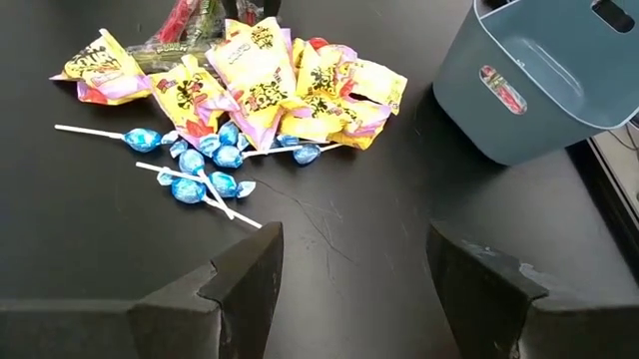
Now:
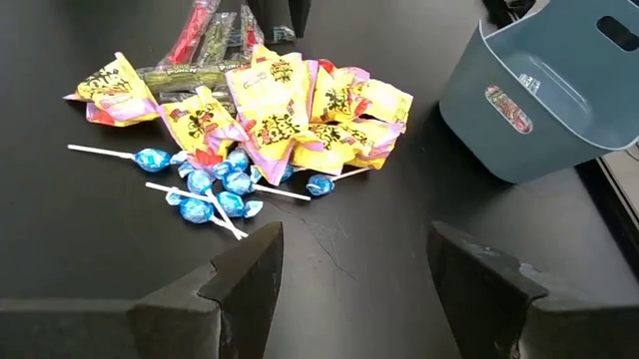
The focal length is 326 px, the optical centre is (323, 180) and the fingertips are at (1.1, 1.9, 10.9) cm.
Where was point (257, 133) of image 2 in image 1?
[244, 100]
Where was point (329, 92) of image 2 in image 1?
[315, 71]
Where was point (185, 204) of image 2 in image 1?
[176, 184]
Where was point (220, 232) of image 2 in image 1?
[212, 212]
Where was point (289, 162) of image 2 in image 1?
[277, 132]
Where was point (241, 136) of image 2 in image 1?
[231, 105]
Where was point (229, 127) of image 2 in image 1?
[219, 97]
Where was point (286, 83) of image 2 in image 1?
[270, 49]
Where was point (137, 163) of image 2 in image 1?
[127, 142]
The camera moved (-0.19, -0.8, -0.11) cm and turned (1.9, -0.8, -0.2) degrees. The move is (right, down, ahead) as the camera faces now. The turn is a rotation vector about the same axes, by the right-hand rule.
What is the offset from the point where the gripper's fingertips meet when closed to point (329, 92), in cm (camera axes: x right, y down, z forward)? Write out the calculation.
Same point in image 1: (315, 71)
Lens distortion: small
Corrected for the turn = (315, 71) rotated by (-1.9, 0.8, 0.2) degrees = (320, 83)
Shift in x = 320 - 329 = -9 px, too small to triangulate
Depth: about 33.5 cm
Right of the camera: about 0.6 cm
Down from the camera: about -9.2 cm
From the fingertips = (right, down, depth) - fingertips = (0.6, -9.2, 33.5) - (1.1, 1.9, 10.9) = (-0.5, -11.1, 22.6) cm
Between the fingers? no
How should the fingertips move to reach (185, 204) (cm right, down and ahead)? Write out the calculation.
Same point in image 1: (176, 184)
Lens distortion: small
Corrected for the turn = (176, 184) rotated by (-1.9, 0.8, 0.2) degrees = (181, 194)
Shift in y = 194 - 204 = -10 px
Pixels from centre = 194 - 180 = 14 px
Depth = (focal length * move down - pixels from centre * move ahead) / shift = (326 * (-0.8) - 14 * (-0.11)) / (-10) = (-260.8 - (-1.54)) / (-10) = -259.26 / (-10) = 25.9 cm
Right of the camera = (x - centre x) * depth / focal length = (185 - 323) * 25.9 / 326 = -11.0 cm
Down from the camera = (y - centre y) * depth / focal length = (204 - 180) * 25.9 / 326 = 1.9 cm
From the fingertips = (right, down, depth) - fingertips = (-11.0, 1.9, 25.9) - (1.1, 1.9, 10.9) = (-12.1, 0.0, 15.0) cm
Between the fingers? no
